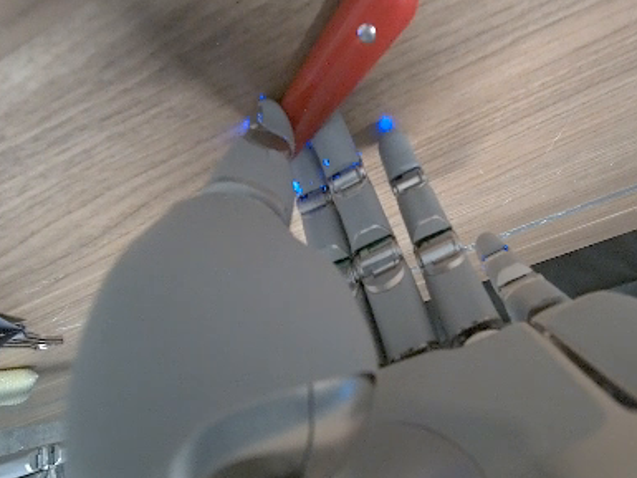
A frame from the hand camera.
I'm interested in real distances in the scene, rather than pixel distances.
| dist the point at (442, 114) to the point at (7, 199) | 7.1 inches. |
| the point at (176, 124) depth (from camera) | 5.6 inches. |
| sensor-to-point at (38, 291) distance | 9.4 inches. |
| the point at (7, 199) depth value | 6.4 inches. |
